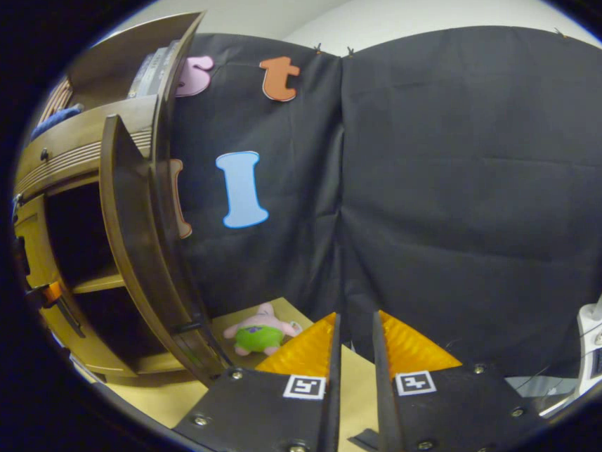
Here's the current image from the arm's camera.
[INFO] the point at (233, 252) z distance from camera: 834 mm
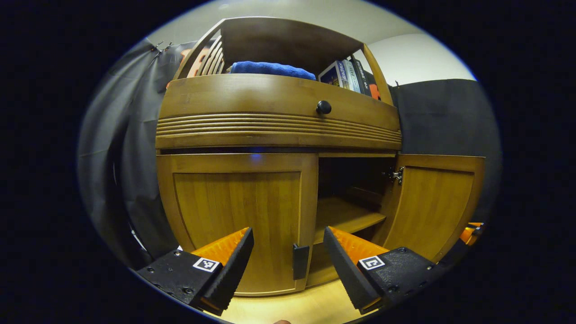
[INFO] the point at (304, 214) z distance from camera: 239 mm
